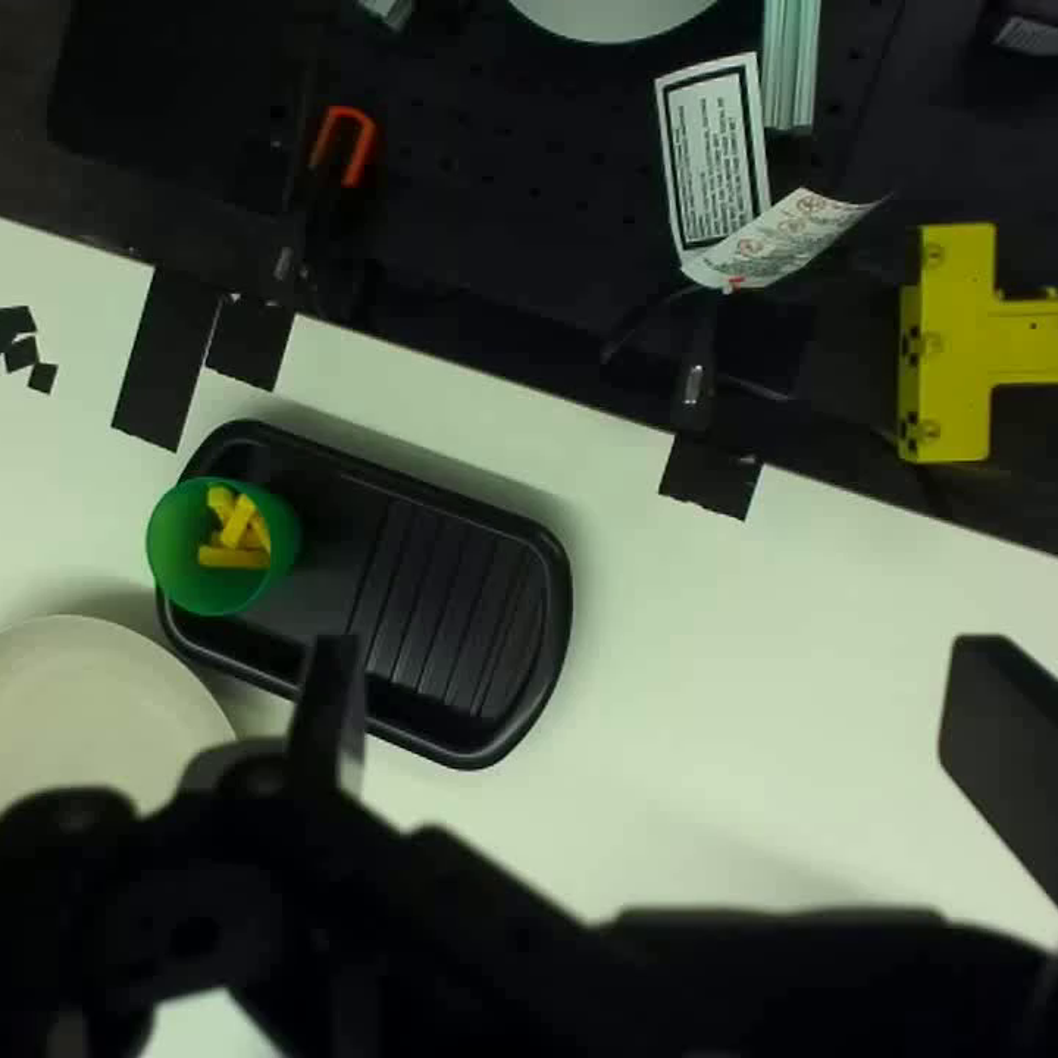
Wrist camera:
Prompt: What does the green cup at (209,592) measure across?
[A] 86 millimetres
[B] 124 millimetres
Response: [A]

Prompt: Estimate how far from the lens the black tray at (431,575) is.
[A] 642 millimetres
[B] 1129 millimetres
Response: [A]

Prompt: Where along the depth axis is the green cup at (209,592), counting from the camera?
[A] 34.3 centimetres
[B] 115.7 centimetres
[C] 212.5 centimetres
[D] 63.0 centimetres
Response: [D]

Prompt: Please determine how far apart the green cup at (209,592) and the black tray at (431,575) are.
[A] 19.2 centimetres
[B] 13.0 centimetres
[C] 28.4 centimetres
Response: [B]

